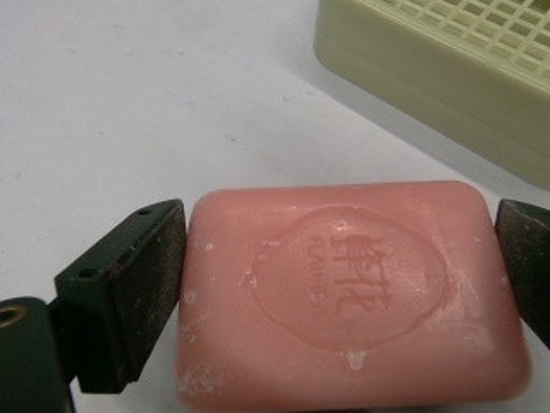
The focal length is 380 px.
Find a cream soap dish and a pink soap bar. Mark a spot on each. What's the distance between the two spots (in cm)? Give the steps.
Cream soap dish: pixel (533, 78), depth ≈ 10.7 cm
Pink soap bar: pixel (349, 312), depth ≈ 8.0 cm
Difference in the image plane ≈ 8.2 cm
Depth difference = 10.7 - 8.0 = 2.7 cm
Total distance = √(difference in the image plane² + depth difference²) = √(8.2² + 2.7²) = 8.6 cm
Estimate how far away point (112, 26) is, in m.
0.17
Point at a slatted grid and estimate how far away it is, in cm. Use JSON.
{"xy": [547, 43], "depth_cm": 14.1}
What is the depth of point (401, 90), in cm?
13.6
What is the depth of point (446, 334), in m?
0.08
